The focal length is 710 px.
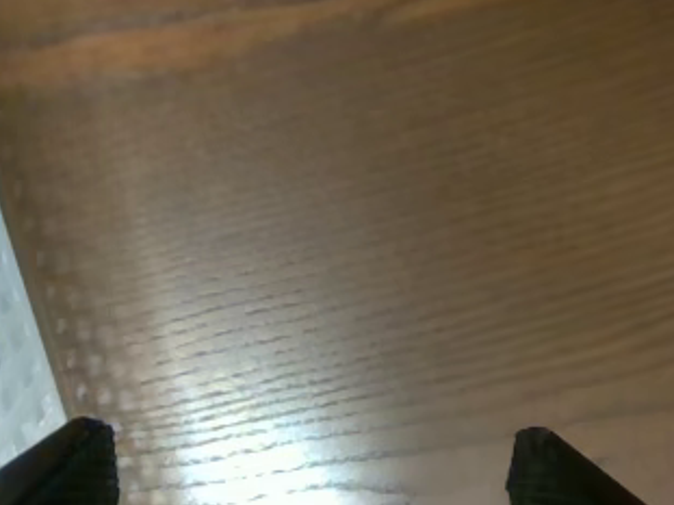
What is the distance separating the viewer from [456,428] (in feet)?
0.912

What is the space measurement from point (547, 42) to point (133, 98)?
148 mm

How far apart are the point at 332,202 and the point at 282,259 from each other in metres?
0.028

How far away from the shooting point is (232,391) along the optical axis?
0.889 ft

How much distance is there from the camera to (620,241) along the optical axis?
0.868 feet

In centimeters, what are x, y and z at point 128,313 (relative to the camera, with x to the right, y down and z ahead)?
(-7.8, 2.3, 26.2)

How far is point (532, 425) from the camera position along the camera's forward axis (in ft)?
0.916

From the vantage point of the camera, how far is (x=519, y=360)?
27.3cm

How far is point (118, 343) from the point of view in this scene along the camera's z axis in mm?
265

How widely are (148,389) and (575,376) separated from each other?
0.164 m

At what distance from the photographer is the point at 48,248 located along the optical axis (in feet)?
0.840

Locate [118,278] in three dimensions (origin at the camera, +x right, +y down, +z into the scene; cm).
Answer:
(-8.2, 1.0, 26.0)

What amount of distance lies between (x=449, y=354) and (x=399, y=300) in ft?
0.095

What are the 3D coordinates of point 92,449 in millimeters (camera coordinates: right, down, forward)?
(-30, 24, 87)

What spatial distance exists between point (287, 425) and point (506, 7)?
6.86 inches

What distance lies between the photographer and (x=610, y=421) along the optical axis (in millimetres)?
280

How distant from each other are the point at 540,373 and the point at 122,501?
17.1 centimetres

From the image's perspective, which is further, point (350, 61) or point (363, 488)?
point (363, 488)

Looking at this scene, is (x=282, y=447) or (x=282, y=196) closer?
(x=282, y=196)

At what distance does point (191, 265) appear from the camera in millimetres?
260

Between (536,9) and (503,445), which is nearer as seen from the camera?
(536,9)
